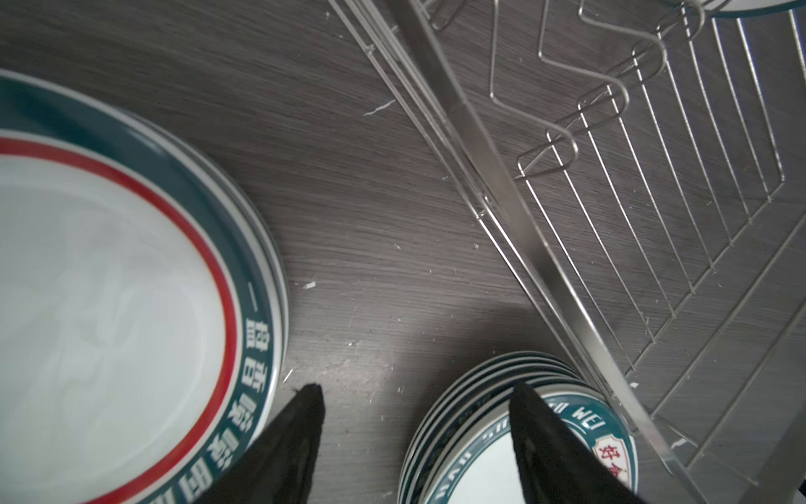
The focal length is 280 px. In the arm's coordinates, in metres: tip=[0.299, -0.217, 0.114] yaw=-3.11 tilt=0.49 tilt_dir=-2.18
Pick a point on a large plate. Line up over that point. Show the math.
Large plate: pixel (141, 317)
Going straight down, the gripper lands at: (364, 308)
Error right in the image: about -0.110 m
Error up in the image: about 0.013 m (measured in the arm's xy plane; from this camera angle, the point appears below the landing spot)
Image right, in the arm's axes = (cos(yaw), sin(yaw)) = (cos(-3.11), sin(-3.11)) = (-1.000, -0.032)
Image up, in the arm's axes = (-sin(yaw), cos(yaw)) = (0.032, -1.000)
Move = error right * image right + error up * image up = -0.110 * (-1.000, -0.032) + 0.013 * (0.032, -1.000) = (0.110, -0.009) m
New position = tip + move = (0.299, -0.217) + (0.110, -0.009) = (0.409, -0.226) m
Distance to move = sqrt(0.110^2 + (-0.009)^2) = 0.110 m
Lined up to begin with (within 0.02 m)? 0.110 >= 0.02, so no
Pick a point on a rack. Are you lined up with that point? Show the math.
Rack: pixel (678, 240)
Going straight down, the gripper lands at: (364, 308)
Error right in the image: about 0.308 m
Error up in the image: about 0.036 m
Image right, in the arm's axes = (cos(yaw), sin(yaw)) = (cos(-3.11), sin(-3.11)) = (-1.000, -0.032)
Image up, in the arm's axes = (-sin(yaw), cos(yaw)) = (0.032, -1.000)
Move = error right * image right + error up * image up = 0.308 * (-1.000, -0.032) + 0.036 * (0.032, -1.000) = (-0.307, -0.046) m
New position = tip + move = (0.299, -0.217) + (-0.307, -0.046) = (-0.008, -0.263) m
Distance to move = sqrt((-0.307)^2 + (-0.046)^2) = 0.310 m
Lined up (within 0.02 m)? 0.310 >= 0.02, so no
